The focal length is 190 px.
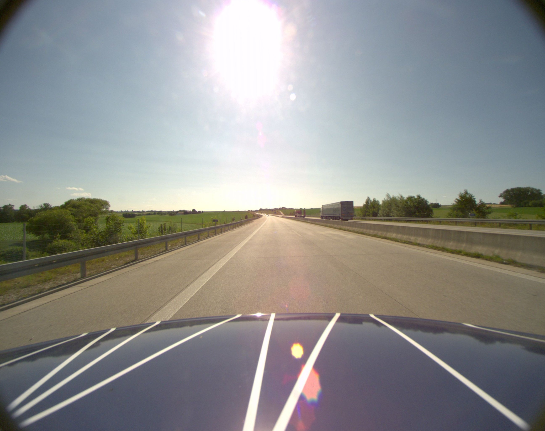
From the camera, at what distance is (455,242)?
7089mm

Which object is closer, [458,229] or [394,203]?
[458,229]

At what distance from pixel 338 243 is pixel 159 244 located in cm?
888

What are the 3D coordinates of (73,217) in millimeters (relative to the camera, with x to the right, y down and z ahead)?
(-46857, -95, 44816)

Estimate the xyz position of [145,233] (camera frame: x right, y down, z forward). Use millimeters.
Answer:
(-11240, 1348, 16770)

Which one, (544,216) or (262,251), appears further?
(544,216)

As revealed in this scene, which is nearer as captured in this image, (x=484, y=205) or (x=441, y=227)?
(x=441, y=227)

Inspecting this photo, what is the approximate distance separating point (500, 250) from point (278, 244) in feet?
27.3

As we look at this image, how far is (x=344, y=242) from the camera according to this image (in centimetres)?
1081

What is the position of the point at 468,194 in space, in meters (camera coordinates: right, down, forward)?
(25.97, -3.09, 25.49)

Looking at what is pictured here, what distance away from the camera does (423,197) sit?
3231 cm

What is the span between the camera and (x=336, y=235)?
571 inches

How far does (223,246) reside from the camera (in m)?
10.7

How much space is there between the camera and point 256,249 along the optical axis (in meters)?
9.49

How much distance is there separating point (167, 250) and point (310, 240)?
26.2 ft

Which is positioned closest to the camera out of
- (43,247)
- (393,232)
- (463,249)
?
(463,249)

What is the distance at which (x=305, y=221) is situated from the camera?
3759 centimetres

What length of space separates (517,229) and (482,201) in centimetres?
1077

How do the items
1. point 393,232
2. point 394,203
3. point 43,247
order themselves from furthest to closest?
point 43,247 > point 394,203 > point 393,232

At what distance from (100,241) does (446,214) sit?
36.9 meters

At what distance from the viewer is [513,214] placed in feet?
68.3

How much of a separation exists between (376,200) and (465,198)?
22516mm

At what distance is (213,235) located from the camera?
16826mm
